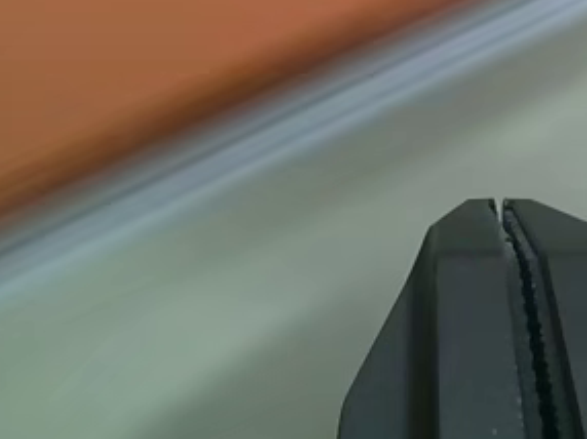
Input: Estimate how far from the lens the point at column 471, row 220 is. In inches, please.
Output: ~3 in
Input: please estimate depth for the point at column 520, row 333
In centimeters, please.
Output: ~7 cm
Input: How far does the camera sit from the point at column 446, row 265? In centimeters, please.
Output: ~8 cm
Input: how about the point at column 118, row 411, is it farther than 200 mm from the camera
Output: Nope
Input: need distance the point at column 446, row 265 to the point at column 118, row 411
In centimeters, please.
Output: ~5 cm
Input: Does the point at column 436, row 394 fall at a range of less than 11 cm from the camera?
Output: Yep
